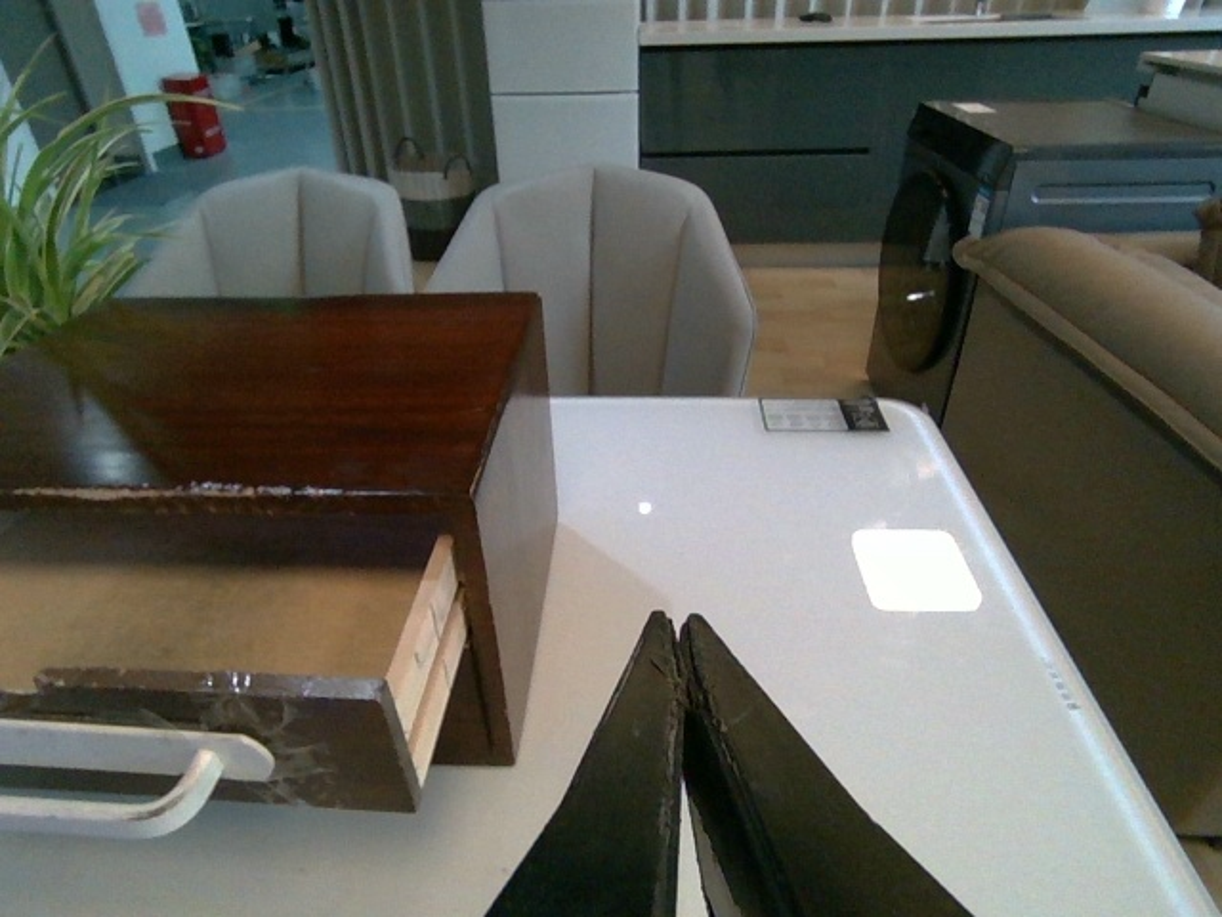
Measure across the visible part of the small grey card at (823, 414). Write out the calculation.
Actual size ≈ 13.4 cm
Edge pixels: (762, 414), (881, 414)
Apparent size = 881 - 762 = 119 px
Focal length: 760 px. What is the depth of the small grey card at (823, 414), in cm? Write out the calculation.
Distance = focal length · actual size / apparent size = 760 · 13.4 / 119 = 85.6 cm
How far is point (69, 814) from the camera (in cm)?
28.1
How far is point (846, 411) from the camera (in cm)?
86.7
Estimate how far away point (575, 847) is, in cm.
6.2
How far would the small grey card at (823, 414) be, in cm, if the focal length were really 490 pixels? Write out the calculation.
Distance = focal length · actual size / apparent size = 490 · 13.4 / 119 = 55.2 cm
